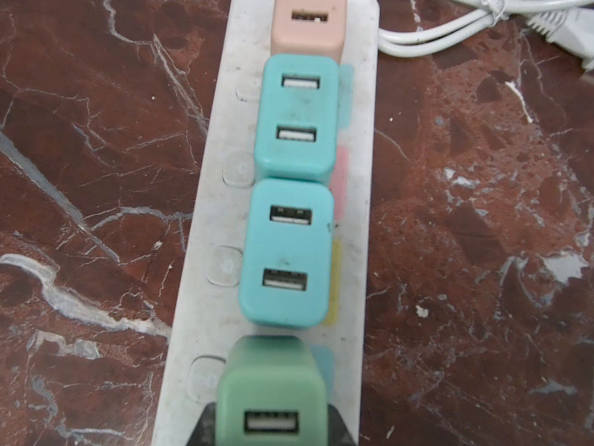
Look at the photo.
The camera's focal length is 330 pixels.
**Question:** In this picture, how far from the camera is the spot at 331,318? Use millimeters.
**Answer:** approximately 135 millimeters

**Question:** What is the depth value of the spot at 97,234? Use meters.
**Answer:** approximately 0.17 meters

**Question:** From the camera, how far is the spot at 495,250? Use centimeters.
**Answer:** approximately 18 centimeters

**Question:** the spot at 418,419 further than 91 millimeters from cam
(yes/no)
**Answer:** yes

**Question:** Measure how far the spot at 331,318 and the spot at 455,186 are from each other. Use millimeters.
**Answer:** approximately 106 millimeters

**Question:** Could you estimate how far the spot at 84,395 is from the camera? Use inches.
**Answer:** approximately 6 inches

